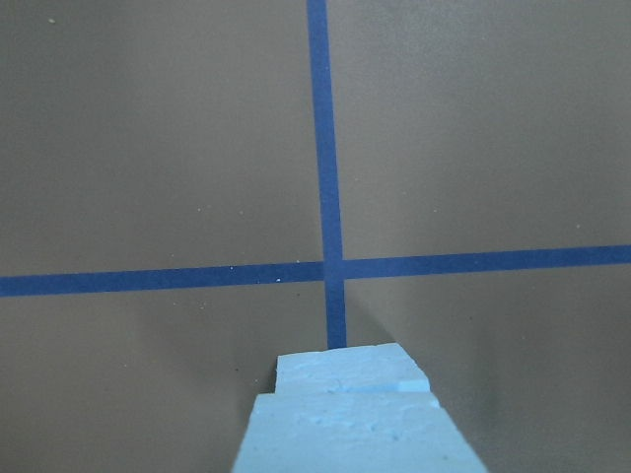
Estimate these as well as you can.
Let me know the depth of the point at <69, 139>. 8.9 inches
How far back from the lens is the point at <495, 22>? 9.4 inches
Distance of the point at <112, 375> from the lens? 9.1 inches
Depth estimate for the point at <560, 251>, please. 9.6 inches
